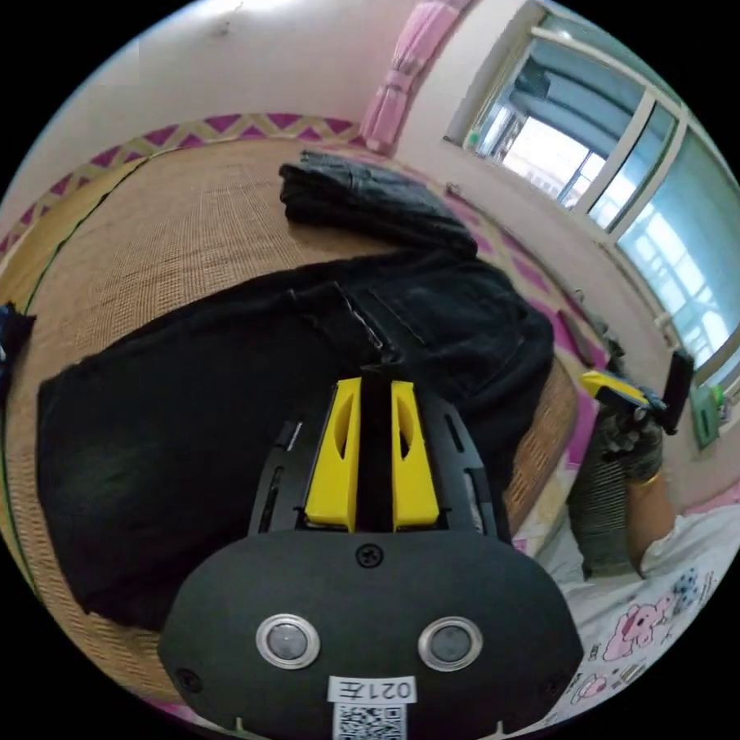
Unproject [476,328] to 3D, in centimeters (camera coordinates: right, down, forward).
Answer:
(14.9, -5.9, 29.9)

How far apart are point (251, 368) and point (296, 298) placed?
0.305 feet

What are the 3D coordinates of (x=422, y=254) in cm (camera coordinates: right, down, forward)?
(9.0, -20.1, 36.6)

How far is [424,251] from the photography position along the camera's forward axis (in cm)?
37.2

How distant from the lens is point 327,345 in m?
0.216

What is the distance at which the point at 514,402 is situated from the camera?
25.6cm

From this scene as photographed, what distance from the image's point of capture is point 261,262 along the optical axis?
27.7 centimetres

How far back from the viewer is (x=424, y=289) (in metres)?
0.313

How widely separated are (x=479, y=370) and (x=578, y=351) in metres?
0.488

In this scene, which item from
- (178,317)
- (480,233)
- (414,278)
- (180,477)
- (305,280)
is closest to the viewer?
(180,477)

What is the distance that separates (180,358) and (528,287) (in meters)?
0.803

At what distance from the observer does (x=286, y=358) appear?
0.652 ft

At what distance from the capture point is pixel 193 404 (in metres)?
0.154

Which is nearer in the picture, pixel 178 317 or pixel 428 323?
pixel 178 317

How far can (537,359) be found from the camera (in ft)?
0.988

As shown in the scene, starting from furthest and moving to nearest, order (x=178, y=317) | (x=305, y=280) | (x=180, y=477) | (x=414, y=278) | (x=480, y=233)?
(x=480, y=233)
(x=414, y=278)
(x=305, y=280)
(x=178, y=317)
(x=180, y=477)

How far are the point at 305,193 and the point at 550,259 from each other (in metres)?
1.076

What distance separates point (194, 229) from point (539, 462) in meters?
0.651

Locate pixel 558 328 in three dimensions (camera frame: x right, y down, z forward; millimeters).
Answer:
(517, -118, 501)

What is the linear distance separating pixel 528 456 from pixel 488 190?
1.306 meters

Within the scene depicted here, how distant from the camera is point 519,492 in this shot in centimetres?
21.9

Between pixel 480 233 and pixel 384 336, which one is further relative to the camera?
pixel 480 233

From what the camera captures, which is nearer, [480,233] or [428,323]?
[428,323]
